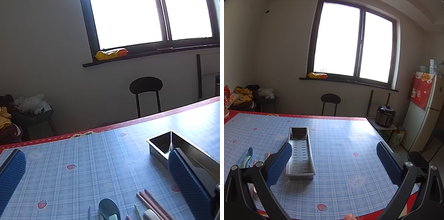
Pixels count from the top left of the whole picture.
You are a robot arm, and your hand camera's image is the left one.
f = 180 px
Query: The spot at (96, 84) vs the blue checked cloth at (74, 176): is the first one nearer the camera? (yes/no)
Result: no
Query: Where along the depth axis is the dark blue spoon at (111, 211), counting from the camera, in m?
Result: 0.32
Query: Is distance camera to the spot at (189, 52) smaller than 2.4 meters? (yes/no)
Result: yes
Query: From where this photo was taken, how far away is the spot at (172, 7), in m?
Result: 1.42
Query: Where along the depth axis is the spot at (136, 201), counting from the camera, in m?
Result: 0.36
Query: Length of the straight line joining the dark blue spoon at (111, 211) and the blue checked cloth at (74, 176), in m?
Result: 0.18
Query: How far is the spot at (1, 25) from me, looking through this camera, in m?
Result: 1.11
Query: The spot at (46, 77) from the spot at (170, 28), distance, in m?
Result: 1.21
